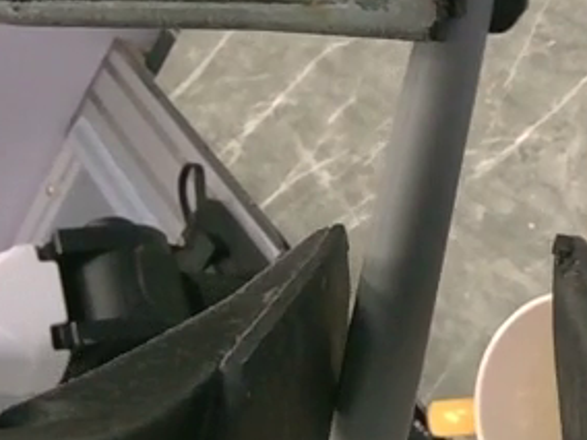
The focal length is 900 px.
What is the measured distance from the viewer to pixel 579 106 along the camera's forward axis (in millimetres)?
447

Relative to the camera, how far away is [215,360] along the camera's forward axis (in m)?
0.093

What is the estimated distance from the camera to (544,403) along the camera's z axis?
0.334 meters

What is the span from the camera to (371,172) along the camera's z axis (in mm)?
551

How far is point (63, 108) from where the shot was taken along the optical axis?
2.611ft

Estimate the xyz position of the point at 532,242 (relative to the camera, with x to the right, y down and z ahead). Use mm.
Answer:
(125, 13, 460)

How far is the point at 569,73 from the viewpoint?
45.4 cm

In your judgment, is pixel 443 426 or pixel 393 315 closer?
pixel 393 315

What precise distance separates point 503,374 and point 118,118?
0.499m

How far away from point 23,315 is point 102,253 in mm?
49

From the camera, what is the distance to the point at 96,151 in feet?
2.535

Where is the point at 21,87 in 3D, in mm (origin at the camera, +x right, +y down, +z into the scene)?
(-211, -107, 766)

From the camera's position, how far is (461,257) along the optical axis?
492 mm

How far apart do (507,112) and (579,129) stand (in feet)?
0.156

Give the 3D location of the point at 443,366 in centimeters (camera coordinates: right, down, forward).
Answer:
(8.3, 8.0, 49.4)

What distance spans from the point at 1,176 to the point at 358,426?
72.4 centimetres

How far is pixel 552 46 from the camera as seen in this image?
463 mm

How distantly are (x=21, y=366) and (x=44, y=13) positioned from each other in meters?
0.361

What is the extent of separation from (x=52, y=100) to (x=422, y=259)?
2.309 feet
